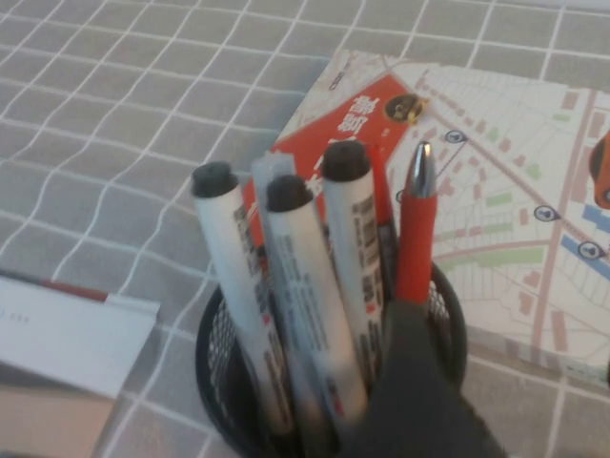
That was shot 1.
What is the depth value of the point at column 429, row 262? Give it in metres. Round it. 0.20 metres.
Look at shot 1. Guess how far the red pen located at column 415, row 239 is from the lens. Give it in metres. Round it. 0.19 metres.
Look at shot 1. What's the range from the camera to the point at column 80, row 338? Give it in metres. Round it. 0.33 metres.
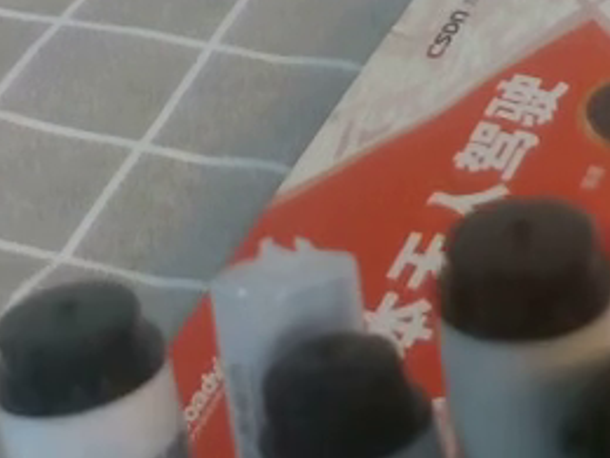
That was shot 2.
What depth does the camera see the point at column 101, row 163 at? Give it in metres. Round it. 0.36 metres.
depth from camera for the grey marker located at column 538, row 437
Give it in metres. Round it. 0.12 metres.
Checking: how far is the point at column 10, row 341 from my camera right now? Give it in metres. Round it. 0.13 metres.
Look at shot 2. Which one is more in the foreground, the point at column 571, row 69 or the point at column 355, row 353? The point at column 355, row 353.
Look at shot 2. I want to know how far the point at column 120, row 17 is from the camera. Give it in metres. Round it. 0.41 metres.
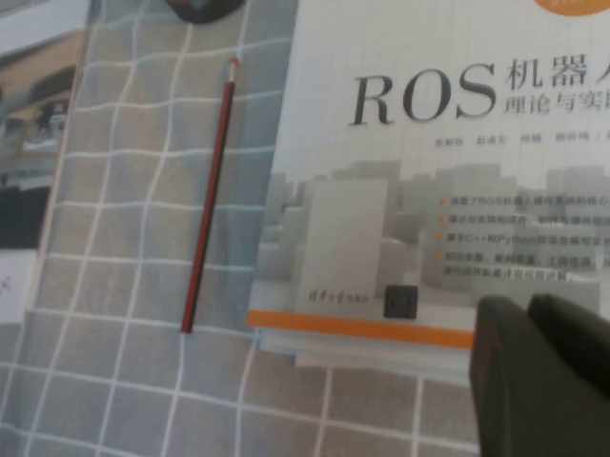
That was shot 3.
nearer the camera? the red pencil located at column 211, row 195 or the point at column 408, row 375 The point at column 408, row 375.
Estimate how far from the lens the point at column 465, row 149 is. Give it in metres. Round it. 0.27 metres.
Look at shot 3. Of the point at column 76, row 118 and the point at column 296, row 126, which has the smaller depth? The point at column 296, row 126.
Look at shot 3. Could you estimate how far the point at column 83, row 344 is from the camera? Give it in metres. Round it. 0.38 metres.
